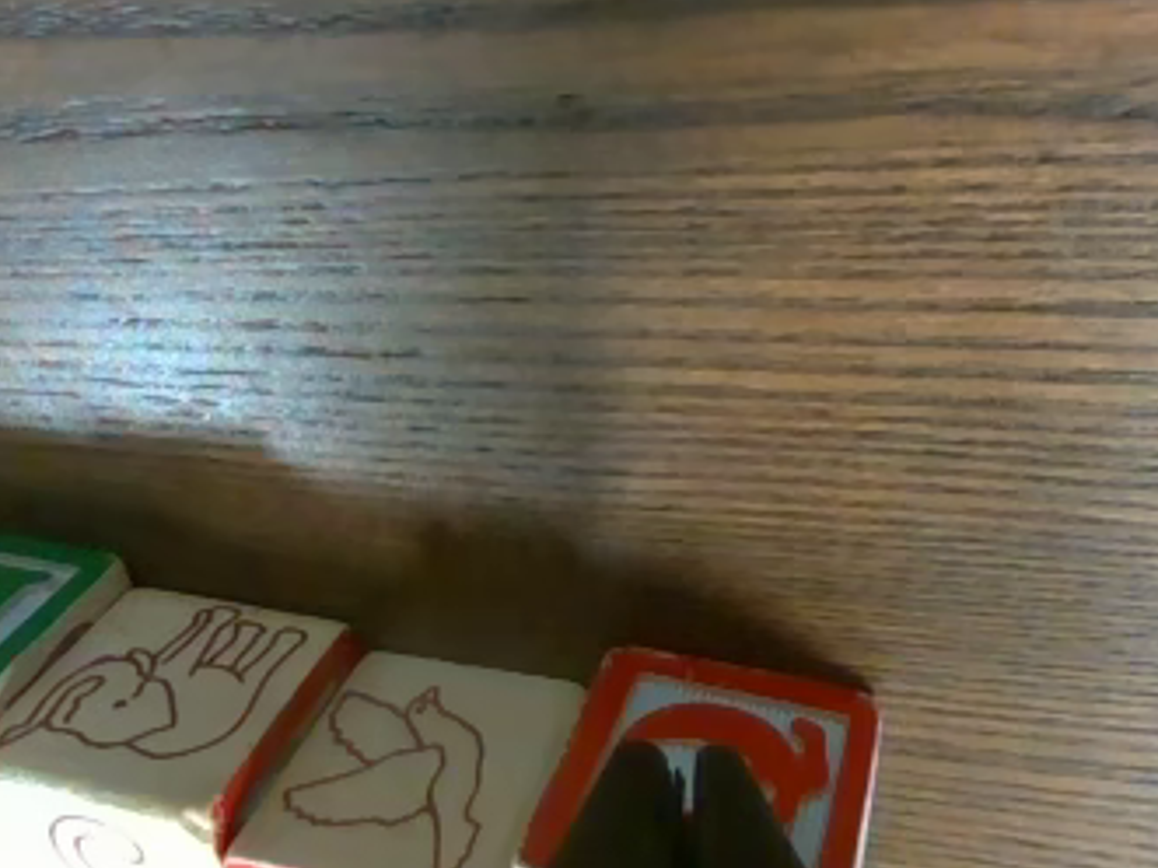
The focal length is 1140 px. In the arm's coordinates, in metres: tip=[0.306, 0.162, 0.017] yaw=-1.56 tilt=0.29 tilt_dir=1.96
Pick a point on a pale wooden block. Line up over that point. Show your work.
Pale wooden block: at (127, 750)
Spot straight below the gripper: (742, 598)
Error right in the picture ≈ -0.060 m
Error up in the picture ≈ -0.016 m
Picture right, in the arm's axes = (cos(yaw), sin(yaw)) = (cos(-1.56), sin(-1.56)) = (0.011, -1.000)
Picture up, in the arm's axes = (-sin(yaw), cos(yaw)) = (1.000, 0.011)
Move = error right × picture right + error up × picture up = -0.060 × (0.011, -1.000) + (-0.016) × (1.000, 0.011) = (-0.017, 0.060) m
New position = tip + move = (0.306, 0.162) + (-0.017, 0.060) = (0.289, 0.222) m
Length of the move = √((-0.017)² + 0.060²) = 0.062 m
Lined up before the move (within 0.02 m)? 0.062 ≥ 0.02, so no
